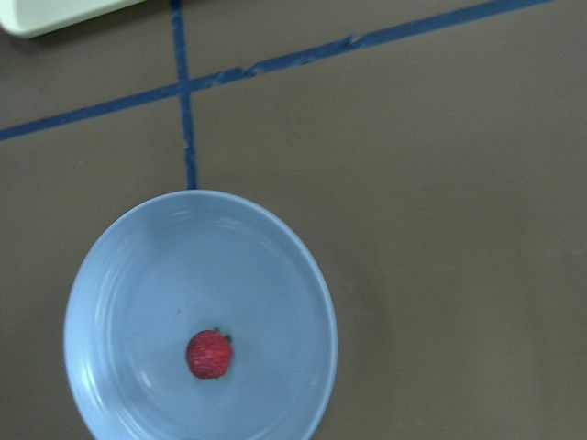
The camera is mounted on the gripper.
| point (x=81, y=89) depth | 35 centimetres. |
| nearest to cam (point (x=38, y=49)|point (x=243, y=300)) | Point (x=243, y=300). |
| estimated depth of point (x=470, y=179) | 27 centimetres. |
